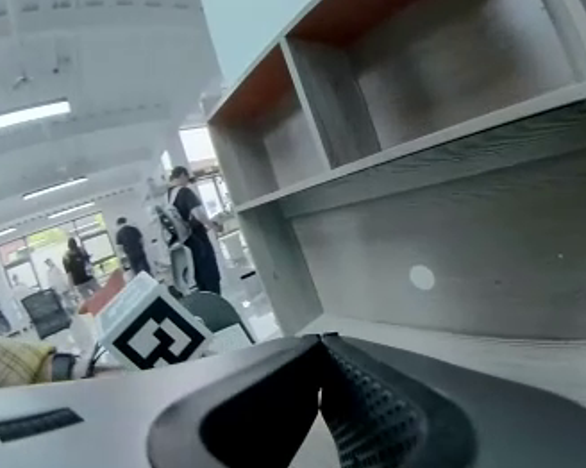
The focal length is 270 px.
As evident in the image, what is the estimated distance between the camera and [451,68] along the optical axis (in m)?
0.28

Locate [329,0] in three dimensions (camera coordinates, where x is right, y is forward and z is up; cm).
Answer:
(3.8, 25.6, 28.3)

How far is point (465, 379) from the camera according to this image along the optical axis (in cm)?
6.8

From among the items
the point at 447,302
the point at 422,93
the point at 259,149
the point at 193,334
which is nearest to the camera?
the point at 193,334

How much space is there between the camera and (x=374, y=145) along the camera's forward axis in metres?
0.41

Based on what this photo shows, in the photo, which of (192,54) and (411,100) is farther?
(192,54)

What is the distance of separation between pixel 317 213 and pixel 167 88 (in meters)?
3.42

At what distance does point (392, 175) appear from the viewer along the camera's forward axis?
15.94 inches

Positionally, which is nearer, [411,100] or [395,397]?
[395,397]

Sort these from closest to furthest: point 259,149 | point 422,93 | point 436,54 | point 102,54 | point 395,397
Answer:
point 395,397, point 436,54, point 422,93, point 259,149, point 102,54

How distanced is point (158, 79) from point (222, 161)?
306.1cm

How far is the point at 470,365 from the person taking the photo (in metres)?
0.35

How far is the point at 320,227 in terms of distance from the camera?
0.60 meters

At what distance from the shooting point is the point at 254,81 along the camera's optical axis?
0.44 metres

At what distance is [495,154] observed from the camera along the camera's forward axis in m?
0.28

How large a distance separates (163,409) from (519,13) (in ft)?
1.45

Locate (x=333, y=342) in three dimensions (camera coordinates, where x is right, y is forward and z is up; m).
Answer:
(0.015, 0.105, -0.043)

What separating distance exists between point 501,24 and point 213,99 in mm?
575

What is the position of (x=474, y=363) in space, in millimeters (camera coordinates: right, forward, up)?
(271, 346, -208)

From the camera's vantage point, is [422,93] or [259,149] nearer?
[422,93]

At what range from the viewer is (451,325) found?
0.44 metres

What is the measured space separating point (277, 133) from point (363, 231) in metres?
0.30

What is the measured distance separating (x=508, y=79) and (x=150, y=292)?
1.449 feet
